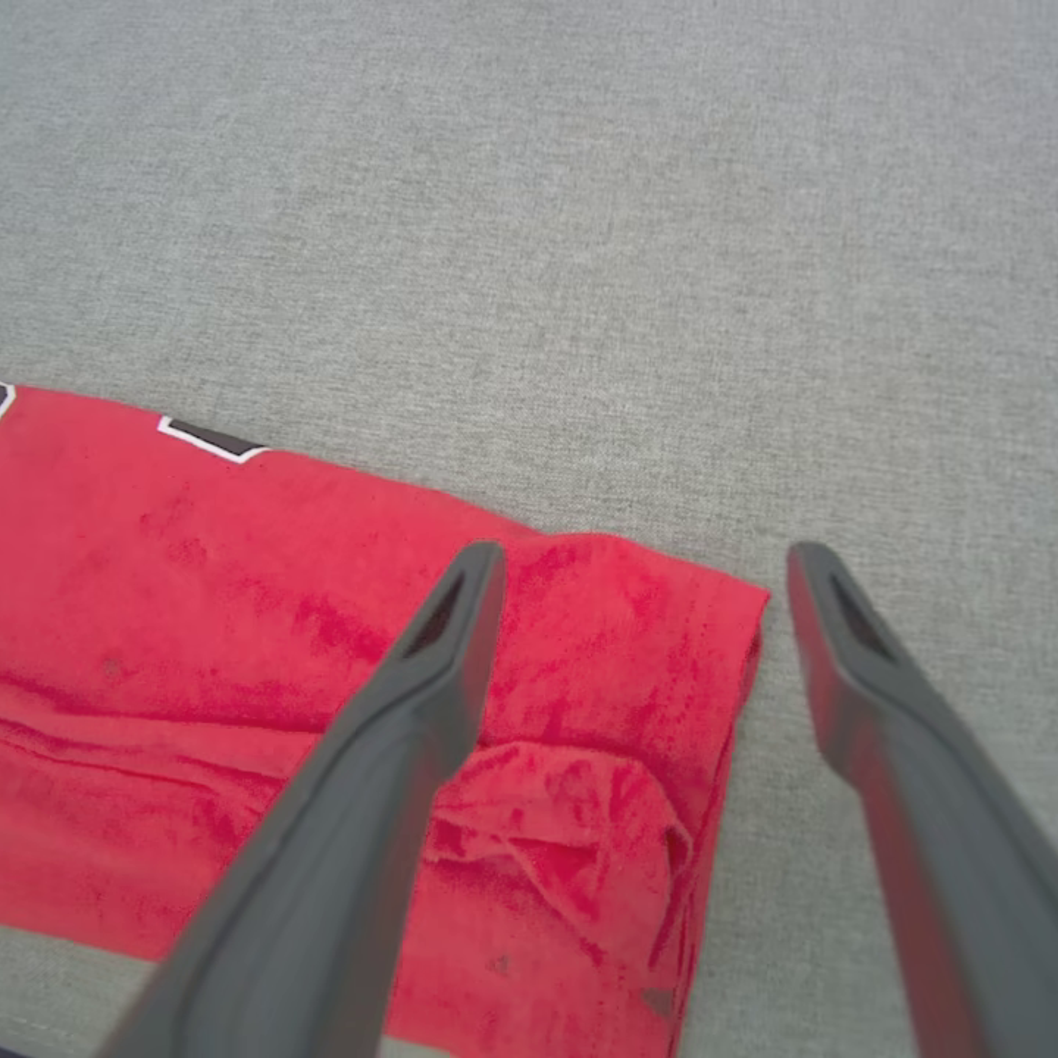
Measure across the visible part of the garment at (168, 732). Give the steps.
Actual size ≈ 13.2 cm
Endpoints: (109, 947), (248, 443)
Apparent size = √((248 - 109)² + (947 - 443)²) = 523 px
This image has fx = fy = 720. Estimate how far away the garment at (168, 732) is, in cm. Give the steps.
Depth = focal length × actual size / apparent size = 720 × 13.2 / 523 = 18.2 cm
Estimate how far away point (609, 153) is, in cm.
24.6
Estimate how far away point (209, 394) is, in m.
0.22
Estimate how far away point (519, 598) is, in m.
0.18
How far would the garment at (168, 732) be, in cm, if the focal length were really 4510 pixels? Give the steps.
Depth = focal length × actual size / apparent size = 4510 × 13.2 / 523 = 113.8 cm
